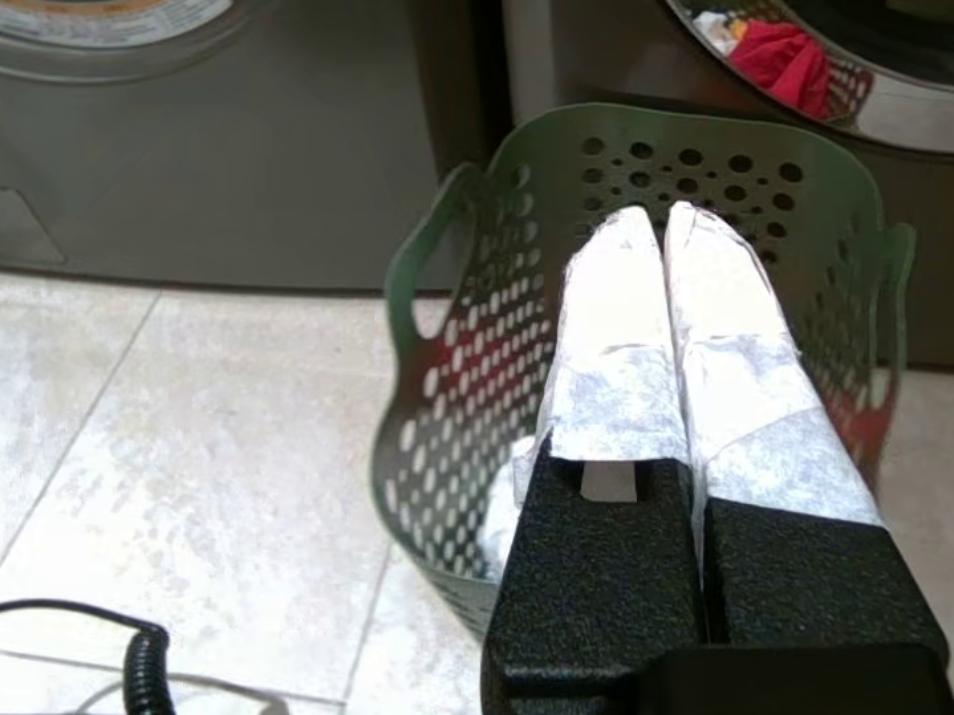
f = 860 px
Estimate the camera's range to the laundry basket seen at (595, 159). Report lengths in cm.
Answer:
69.8 centimeters
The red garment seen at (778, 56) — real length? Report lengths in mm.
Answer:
73 millimeters
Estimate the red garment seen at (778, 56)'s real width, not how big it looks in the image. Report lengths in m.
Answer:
0.050 meters
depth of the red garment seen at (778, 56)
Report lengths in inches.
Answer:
23.8 inches
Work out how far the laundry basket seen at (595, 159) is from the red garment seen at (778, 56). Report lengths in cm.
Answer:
17.0 centimeters
